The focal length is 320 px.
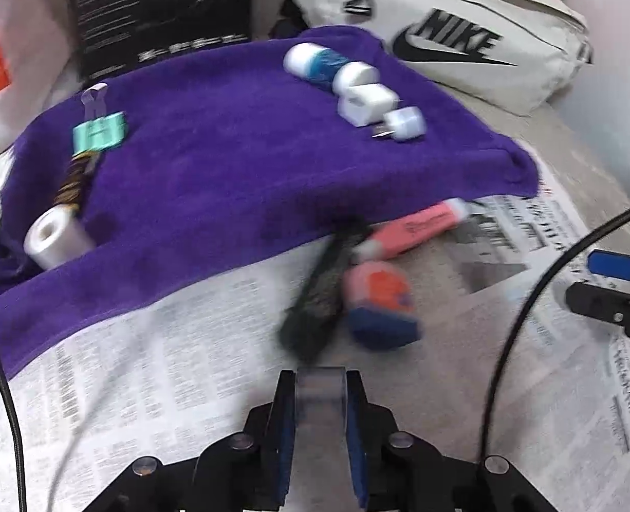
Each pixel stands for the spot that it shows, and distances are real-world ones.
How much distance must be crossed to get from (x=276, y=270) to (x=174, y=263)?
50 millimetres

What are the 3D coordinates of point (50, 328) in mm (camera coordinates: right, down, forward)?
(-133, 30, 114)

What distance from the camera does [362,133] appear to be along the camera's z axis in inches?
8.63

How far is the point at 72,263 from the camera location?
10.8 cm

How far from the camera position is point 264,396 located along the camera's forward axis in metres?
0.121

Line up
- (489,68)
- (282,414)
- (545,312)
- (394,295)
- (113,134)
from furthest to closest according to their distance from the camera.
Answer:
(489,68), (113,134), (545,312), (394,295), (282,414)

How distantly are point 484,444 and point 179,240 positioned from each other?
0.162m

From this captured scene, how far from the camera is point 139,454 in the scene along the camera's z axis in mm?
99

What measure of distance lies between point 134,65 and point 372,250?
362 mm

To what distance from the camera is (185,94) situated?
0.781ft

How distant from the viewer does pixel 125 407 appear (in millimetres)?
110

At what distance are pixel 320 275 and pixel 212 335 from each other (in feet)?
0.183

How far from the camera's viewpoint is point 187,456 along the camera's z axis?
0.333ft

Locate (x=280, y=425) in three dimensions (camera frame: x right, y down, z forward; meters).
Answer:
(-0.010, 0.047, 0.079)

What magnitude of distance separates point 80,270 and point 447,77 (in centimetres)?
37.9

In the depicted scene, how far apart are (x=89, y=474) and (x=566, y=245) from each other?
0.336 m

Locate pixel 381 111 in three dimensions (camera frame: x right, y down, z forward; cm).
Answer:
(4.9, -11.1, 21.8)

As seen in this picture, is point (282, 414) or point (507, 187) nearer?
point (282, 414)

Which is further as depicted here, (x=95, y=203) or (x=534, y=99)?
(x=534, y=99)

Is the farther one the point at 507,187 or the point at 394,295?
the point at 507,187

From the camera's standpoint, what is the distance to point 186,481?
0.199 feet

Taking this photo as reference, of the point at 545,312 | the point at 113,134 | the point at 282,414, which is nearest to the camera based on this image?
the point at 282,414

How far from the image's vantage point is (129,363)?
0.399ft
